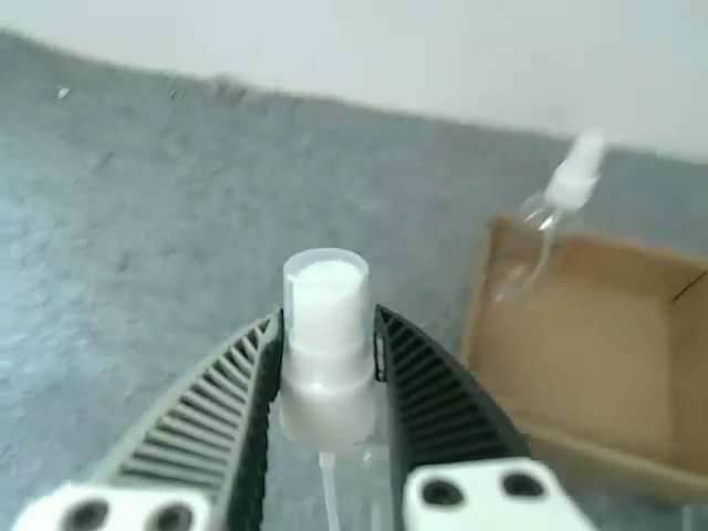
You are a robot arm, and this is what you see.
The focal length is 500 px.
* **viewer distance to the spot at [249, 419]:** 95 millimeters
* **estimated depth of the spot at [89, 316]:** 406 millimeters
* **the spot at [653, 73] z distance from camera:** 483 millimeters
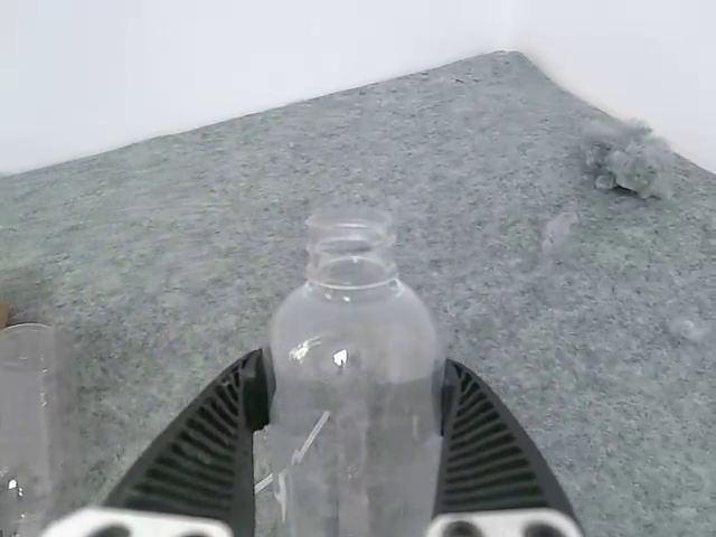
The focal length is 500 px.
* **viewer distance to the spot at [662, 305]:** 298 millimeters
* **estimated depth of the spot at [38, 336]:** 301 millimeters
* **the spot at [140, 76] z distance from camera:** 419 millimeters
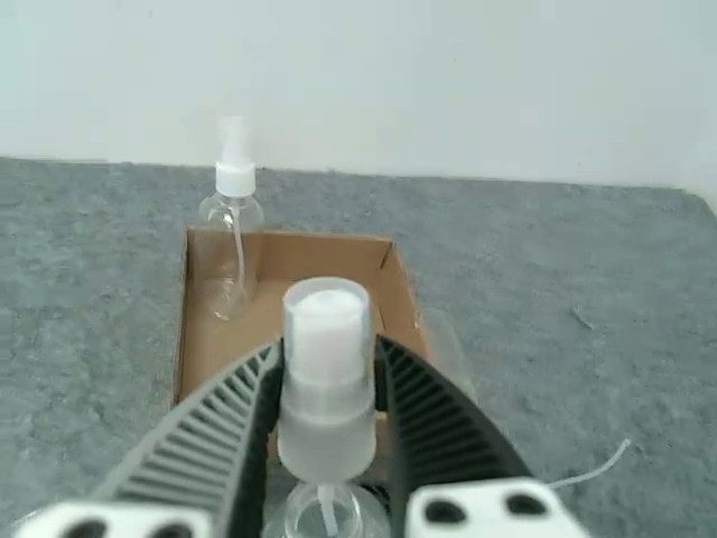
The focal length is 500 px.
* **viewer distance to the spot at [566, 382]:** 458 millimeters
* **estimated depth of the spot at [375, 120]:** 593 millimeters
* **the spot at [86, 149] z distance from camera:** 566 millimeters
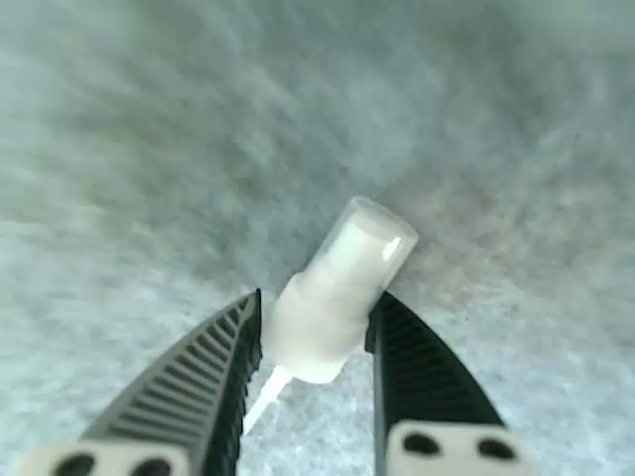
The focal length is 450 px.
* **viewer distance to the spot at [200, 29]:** 106 millimeters
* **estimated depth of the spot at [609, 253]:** 122 millimeters
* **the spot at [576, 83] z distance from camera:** 105 millimeters
